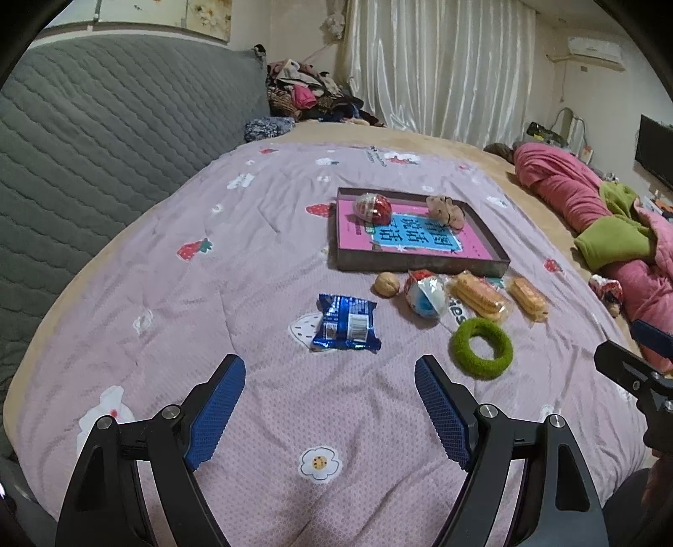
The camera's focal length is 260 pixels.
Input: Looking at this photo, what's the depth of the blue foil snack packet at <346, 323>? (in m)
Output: 0.275 meters
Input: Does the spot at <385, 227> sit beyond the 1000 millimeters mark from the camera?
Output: no
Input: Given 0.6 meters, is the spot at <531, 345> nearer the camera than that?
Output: yes
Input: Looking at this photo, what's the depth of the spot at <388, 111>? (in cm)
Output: 205.8 centimeters
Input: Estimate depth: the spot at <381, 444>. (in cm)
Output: 19.4 centimeters
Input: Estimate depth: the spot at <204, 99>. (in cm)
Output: 71.1 centimeters
